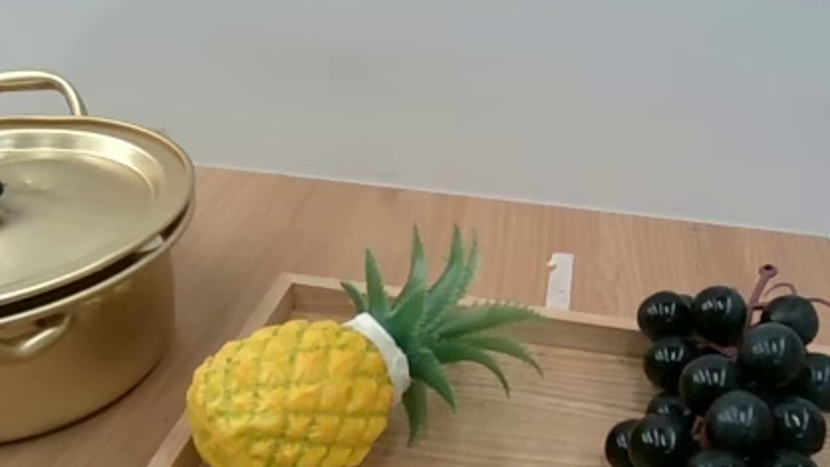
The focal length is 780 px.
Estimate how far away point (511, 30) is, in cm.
42.4
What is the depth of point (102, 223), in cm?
29.6
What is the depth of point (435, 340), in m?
0.283
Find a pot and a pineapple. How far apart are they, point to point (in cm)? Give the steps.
Pot: at (12, 307), depth ≈ 25.1 cm
Pineapple: at (290, 402), depth ≈ 23.5 cm
Offset across the image ≈ 9.9 cm
Depth offset = 25.1 - 23.5 = 1.6 cm
Distance = sqrt(offset across the image^2 + depth offset^2) = sqrt(9.9^2 + 1.6^2) = 10.0 cm
